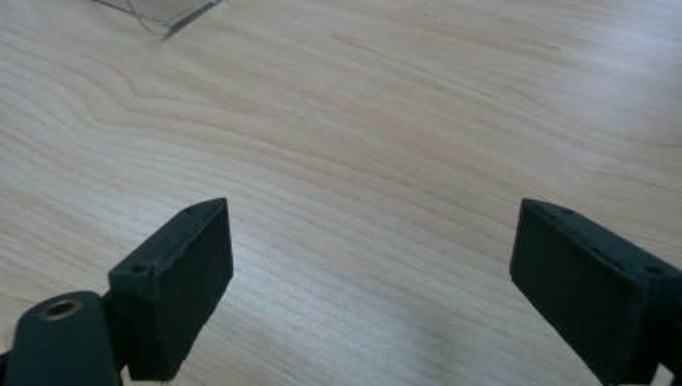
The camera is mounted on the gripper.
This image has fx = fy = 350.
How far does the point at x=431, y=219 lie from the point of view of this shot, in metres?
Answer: 0.156 m.
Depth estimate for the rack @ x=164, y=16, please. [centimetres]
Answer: I'd estimate 24.3 cm.
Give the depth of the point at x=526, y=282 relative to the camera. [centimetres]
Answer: It's roughly 9.1 cm from the lens.
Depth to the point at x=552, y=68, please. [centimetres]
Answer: The camera is 22.1 cm from the point at x=552, y=68.
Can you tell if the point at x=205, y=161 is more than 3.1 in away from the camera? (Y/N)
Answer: Y
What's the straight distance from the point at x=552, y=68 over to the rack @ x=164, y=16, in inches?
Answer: Somewhere around 10.3 in.
